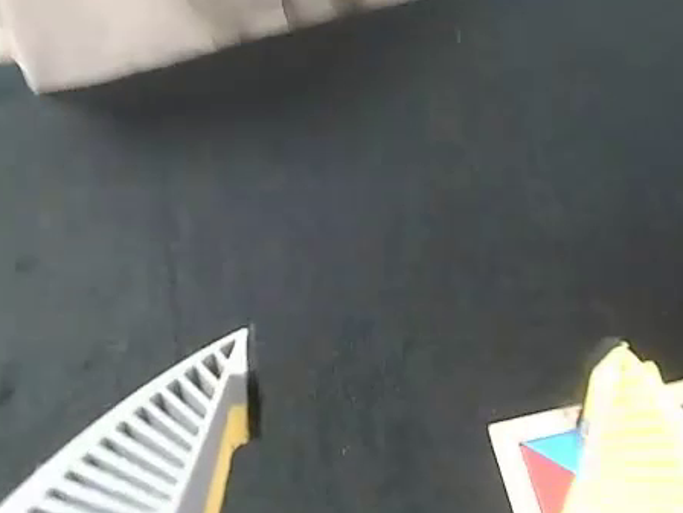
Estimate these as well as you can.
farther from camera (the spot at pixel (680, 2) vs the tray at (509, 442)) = spot at pixel (680, 2)
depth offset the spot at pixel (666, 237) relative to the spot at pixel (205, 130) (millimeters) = -109
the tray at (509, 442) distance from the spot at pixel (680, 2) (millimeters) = 295
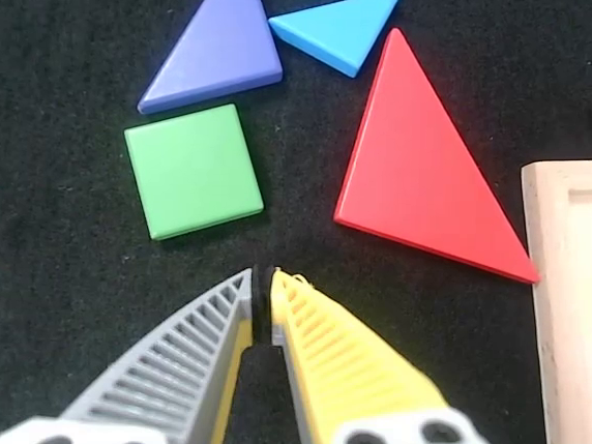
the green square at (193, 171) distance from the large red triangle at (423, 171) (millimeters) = 79
